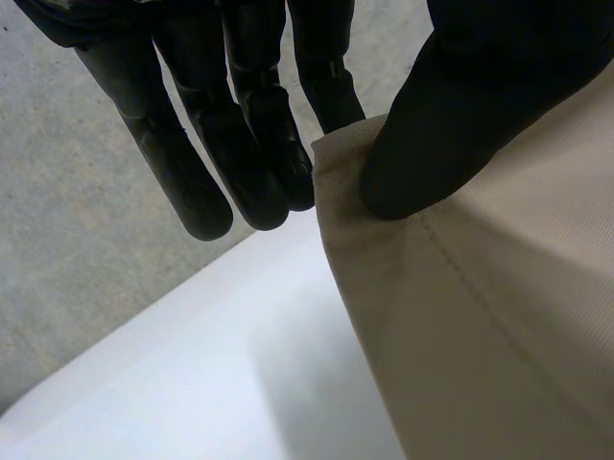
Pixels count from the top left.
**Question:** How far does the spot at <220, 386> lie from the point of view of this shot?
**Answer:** 0.265 meters

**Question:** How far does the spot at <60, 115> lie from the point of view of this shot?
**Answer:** 0.470 meters

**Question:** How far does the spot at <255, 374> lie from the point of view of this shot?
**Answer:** 0.256 meters

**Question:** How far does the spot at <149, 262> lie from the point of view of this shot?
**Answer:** 0.535 meters

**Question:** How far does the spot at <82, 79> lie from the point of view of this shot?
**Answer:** 0.469 meters

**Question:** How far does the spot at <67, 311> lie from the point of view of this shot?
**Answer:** 0.514 meters

